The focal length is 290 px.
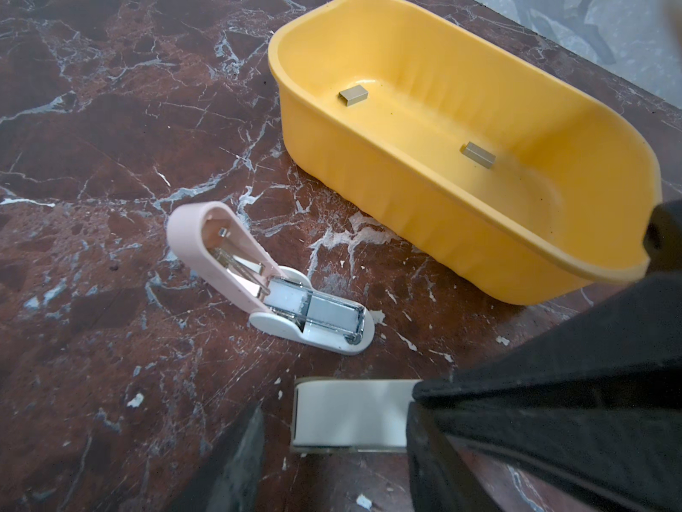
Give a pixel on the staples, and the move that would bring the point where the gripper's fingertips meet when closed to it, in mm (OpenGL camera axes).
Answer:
(353,95), offset (14, 186, -165)

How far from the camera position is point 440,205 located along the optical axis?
153 mm

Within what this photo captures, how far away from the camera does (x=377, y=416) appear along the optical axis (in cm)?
11.6

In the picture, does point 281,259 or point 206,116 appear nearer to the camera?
point 281,259

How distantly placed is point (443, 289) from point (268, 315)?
0.117m

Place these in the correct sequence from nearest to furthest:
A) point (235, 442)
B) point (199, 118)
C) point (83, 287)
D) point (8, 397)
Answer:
1. point (235, 442)
2. point (8, 397)
3. point (83, 287)
4. point (199, 118)

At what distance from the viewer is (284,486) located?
128 mm

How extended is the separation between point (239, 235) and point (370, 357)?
9.5 cm

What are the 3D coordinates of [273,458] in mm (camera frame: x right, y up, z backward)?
(-31, -87, -131)

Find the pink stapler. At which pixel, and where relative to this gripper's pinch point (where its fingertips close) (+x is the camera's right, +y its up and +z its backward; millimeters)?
[267,283], offset (-35, 37, -52)

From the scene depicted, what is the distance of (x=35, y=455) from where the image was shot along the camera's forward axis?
0.116 metres

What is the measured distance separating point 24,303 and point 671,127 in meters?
0.646

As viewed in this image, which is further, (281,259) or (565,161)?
(565,161)

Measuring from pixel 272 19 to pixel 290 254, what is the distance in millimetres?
280

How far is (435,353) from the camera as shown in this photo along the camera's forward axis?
171 mm

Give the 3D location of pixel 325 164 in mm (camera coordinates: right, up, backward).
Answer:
(-11, 56, -187)

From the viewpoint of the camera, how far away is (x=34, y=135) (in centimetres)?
18.7

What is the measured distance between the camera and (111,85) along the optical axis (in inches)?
8.68

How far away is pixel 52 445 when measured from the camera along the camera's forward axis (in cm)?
11.9
